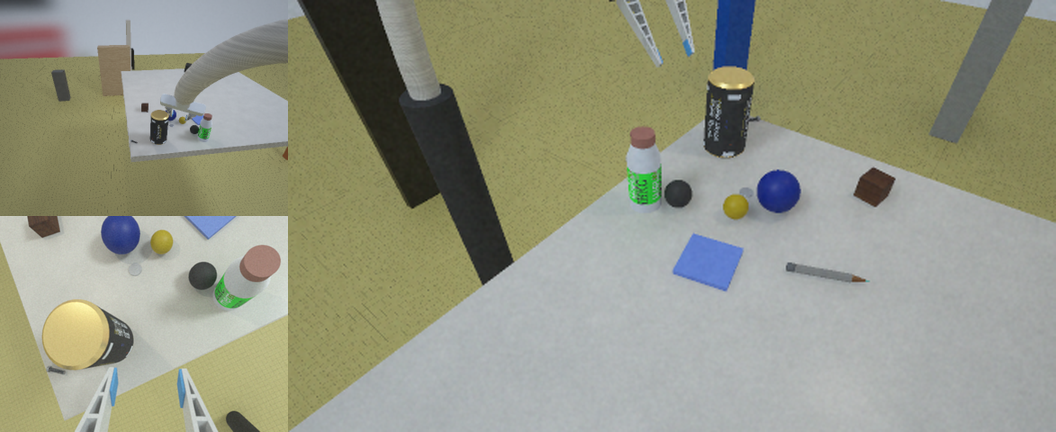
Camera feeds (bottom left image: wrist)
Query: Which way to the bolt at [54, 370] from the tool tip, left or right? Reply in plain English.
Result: Relative to the end effector, the bolt at [54, 370] falls on the left.
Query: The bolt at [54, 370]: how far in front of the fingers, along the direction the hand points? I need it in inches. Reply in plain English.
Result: The remaining forward travel before the fingers are even with the bolt at [54, 370] is 4.4 in.
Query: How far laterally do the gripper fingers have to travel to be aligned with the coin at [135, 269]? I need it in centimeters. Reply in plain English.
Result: Laterally, the coin at [135, 269] lies away from the gripper tips by 2.2 cm to the left.
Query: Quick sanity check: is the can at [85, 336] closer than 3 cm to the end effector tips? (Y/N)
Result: N
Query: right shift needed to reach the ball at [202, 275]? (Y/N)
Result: Y
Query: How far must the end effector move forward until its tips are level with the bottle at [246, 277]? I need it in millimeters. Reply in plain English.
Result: The bottle at [246, 277] lies ahead of the gripper tips, along the gripper axis, by 81 mm.
